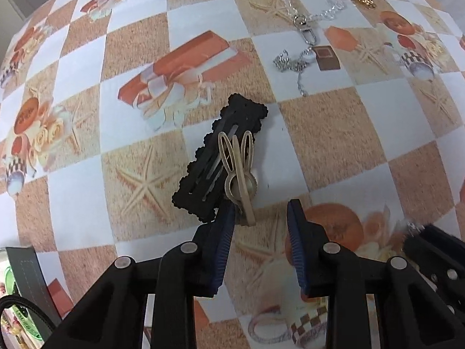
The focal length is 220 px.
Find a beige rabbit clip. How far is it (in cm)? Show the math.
Pixel: (238, 169)
Edge pixels: (226, 179), (254, 177)
Apparent size = √((254 − 226)² + (179 − 177)²) = 28 px
Actual size ≈ 1.7 cm
Distance = focal length × actual size / apparent size = 220 × 1.7 / 28 = 13.4 cm
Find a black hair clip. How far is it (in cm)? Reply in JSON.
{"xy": [203, 170], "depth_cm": 12.7}
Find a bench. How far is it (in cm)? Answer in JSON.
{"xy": [330, 126], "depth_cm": 14.8}
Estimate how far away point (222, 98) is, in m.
0.148
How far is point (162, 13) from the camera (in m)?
0.169
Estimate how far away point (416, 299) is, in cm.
4.7
